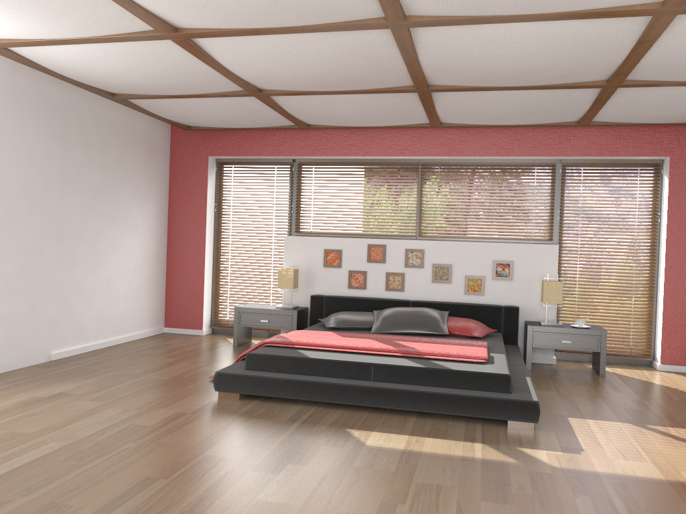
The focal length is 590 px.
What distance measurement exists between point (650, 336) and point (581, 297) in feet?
2.49

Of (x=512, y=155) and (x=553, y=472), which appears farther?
(x=512, y=155)

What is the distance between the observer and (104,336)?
596 centimetres

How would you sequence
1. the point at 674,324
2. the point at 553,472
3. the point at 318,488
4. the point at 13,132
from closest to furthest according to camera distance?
1. the point at 318,488
2. the point at 553,472
3. the point at 13,132
4. the point at 674,324

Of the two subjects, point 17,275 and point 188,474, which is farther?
point 17,275

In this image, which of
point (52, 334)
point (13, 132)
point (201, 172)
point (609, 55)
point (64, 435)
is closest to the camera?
point (64, 435)

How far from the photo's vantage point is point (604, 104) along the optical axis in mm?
4935

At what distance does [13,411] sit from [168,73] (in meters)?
2.53

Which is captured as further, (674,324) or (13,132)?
(674,324)

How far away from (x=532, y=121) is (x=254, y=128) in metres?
2.89

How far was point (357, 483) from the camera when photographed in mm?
2760

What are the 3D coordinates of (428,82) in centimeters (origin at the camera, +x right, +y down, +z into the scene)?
(66, -134, 458)

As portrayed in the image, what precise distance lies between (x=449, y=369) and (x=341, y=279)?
105 inches

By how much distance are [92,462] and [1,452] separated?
502 millimetres

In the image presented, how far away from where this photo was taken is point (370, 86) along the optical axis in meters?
4.63

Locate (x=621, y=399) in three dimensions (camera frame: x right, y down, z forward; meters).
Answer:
(2.15, 1.10, 4.60)

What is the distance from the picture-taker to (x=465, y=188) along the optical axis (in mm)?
6431

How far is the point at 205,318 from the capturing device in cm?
702

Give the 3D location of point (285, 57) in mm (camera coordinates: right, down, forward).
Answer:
(-383, -1316, 3923)

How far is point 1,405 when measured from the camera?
381cm

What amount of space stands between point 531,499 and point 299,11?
8.76 ft

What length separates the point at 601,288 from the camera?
6120 millimetres

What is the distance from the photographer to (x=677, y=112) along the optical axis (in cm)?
491
